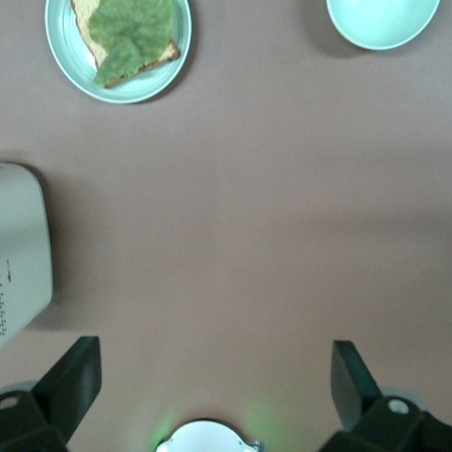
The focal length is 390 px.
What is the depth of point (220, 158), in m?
0.581
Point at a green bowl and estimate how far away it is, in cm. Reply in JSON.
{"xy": [381, 5], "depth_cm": 51.1}
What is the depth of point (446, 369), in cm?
65.0
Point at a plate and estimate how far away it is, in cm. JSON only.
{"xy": [72, 56], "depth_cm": 54.4}
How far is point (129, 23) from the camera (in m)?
0.509
